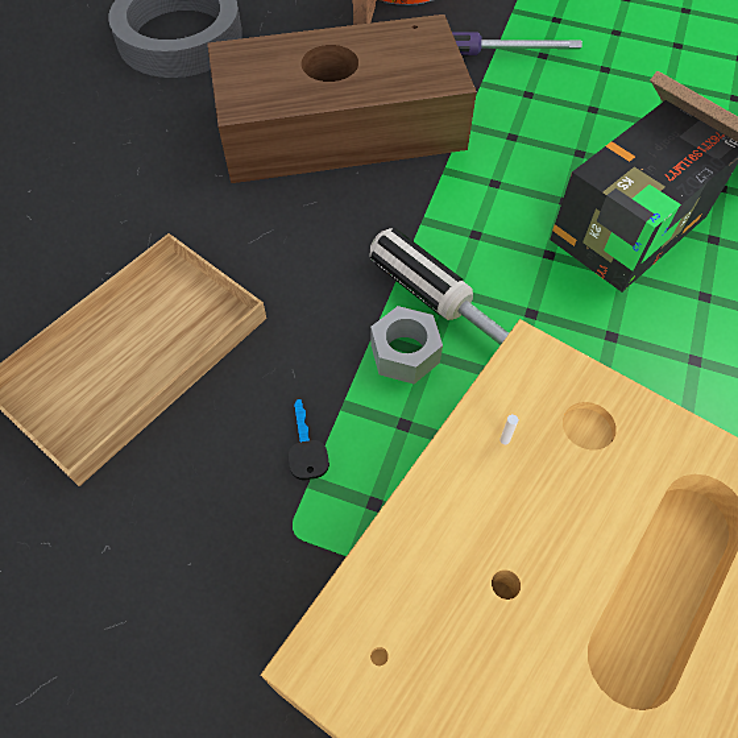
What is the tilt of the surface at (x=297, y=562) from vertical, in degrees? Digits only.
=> 90
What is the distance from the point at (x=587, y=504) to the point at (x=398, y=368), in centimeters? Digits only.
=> 13.9
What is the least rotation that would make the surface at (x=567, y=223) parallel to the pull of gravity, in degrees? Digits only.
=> 0
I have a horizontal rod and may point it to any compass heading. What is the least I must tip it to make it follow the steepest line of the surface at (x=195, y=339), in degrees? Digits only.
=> 0
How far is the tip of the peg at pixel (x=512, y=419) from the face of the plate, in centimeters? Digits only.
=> 2.2
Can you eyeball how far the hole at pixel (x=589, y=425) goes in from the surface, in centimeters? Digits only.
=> 0.7
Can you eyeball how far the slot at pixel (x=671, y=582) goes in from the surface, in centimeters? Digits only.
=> 1.9
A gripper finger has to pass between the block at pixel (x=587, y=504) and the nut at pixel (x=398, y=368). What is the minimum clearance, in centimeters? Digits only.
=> 3.6
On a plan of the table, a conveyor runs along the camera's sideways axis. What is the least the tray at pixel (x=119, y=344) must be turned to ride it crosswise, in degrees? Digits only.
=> 40
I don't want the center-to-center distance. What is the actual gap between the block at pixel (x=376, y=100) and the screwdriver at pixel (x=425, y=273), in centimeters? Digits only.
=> 8.1
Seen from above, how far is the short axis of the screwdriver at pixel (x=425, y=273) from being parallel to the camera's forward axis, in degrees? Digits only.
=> 45
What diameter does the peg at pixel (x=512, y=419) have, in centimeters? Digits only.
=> 0.5
